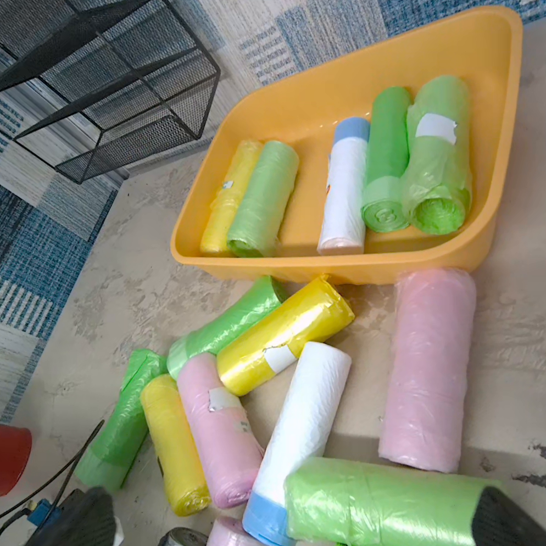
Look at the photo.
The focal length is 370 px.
Looking at the front of a transparency of this image, is the pink roll at (421, 441) on the right or left of the green roll at (260, 213)?
Right.
If a bug swapped left and right in a detector, which object would it wrongly call the right one, the pink roll at (421, 441) or the green roll at (260, 213)?
The green roll.
If each object's y is its pixel distance from the top edge of the image, which is farther from zero, the green roll at (260, 213) or the pink roll at (421, 441)?
The pink roll.
If you read the image row by row starting at the top edge, which of the pink roll at (421, 441) or the green roll at (260, 213) comes up first?
The green roll.
